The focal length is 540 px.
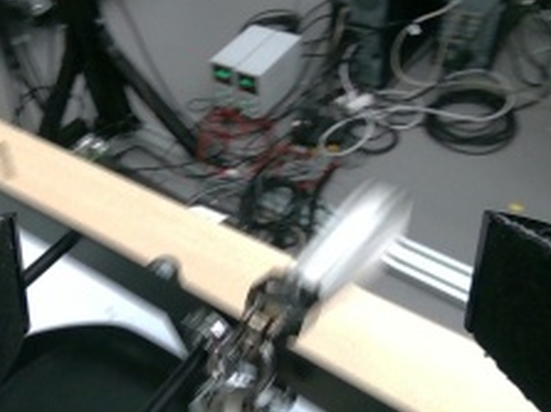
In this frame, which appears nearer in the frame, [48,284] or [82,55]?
[48,284]

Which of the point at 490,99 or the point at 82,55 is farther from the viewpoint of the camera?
the point at 490,99

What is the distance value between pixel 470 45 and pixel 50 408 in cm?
144.1

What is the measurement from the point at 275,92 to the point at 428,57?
456 mm

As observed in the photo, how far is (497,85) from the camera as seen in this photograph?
1.48m

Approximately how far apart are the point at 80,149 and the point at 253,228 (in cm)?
55.6

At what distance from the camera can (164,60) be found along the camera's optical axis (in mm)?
1751

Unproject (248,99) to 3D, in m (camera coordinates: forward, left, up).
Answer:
(1.467, 0.078, 0.286)

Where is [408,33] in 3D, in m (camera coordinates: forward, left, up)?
(1.479, -0.338, 0.450)

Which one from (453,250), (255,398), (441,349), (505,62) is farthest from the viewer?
(505,62)

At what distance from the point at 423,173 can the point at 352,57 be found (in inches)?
16.13

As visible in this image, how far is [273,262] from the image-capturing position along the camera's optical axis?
0.40m

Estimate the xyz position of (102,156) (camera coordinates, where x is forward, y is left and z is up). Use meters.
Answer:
(1.411, 0.470, 0.135)

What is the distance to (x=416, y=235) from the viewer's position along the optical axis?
3.981 feet

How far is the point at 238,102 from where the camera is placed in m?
1.50

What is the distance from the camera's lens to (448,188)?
1303mm

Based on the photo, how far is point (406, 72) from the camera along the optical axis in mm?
1588

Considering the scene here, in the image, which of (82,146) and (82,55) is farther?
(82,146)

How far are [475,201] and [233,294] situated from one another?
39.56 inches

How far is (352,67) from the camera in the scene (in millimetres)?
1557

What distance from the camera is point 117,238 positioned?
0.42 meters

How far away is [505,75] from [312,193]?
0.68m

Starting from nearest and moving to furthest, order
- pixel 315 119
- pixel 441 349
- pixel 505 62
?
1. pixel 441 349
2. pixel 315 119
3. pixel 505 62
